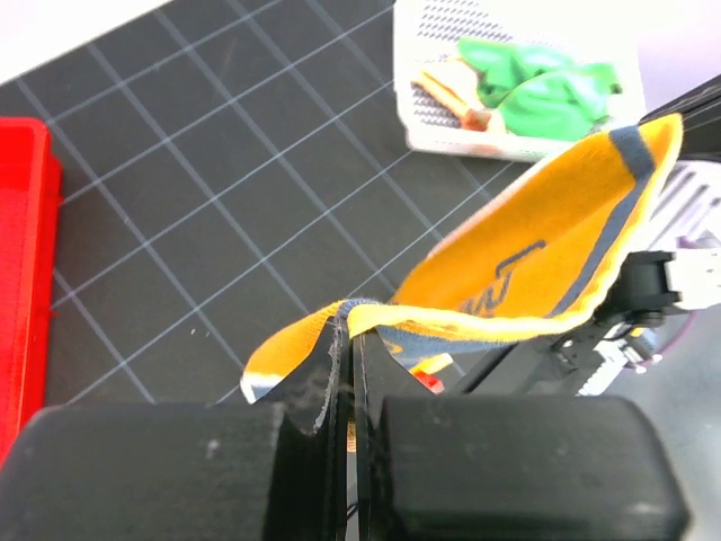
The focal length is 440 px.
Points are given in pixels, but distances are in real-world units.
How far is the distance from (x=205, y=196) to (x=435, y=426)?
610mm

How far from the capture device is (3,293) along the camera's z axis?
0.521 m

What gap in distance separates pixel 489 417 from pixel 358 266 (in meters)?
0.569

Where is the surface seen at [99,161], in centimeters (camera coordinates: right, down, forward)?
(-34.7, -14.7, 58.1)

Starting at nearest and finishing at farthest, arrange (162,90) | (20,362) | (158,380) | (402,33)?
(20,362), (158,380), (402,33), (162,90)

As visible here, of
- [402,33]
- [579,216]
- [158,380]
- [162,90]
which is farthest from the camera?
[162,90]

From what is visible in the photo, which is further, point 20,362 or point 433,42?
point 433,42

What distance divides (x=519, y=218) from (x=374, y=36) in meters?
0.593

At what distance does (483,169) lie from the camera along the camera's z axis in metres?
0.672

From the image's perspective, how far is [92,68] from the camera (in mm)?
613

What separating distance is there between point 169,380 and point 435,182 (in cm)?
44.7

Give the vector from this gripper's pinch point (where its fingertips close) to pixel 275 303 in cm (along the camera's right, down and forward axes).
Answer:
(-10.8, 2.2, 42.2)

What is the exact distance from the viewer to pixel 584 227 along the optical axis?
196 mm

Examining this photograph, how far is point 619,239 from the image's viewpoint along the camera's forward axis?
0.548 feet

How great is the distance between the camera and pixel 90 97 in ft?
1.973

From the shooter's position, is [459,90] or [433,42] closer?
[459,90]

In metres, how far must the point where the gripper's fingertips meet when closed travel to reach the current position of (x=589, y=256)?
0.102

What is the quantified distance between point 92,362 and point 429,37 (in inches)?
26.41

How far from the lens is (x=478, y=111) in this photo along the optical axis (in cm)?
63.9

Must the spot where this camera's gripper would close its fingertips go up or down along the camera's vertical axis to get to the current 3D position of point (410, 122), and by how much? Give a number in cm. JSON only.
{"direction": "up", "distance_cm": 20.7}

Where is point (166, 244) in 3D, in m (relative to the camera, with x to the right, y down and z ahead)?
(-0.252, -0.037, 0.568)

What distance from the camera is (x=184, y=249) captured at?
0.570m

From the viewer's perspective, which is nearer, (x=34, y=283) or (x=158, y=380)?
(x=34, y=283)

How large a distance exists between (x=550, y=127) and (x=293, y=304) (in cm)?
43.8

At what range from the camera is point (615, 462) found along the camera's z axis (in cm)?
3.1

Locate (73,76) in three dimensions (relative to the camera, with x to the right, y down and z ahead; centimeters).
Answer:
(-39.9, -27.2, 60.5)

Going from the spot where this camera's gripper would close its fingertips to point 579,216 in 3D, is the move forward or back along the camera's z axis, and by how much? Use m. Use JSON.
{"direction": "forward", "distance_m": 0.053}
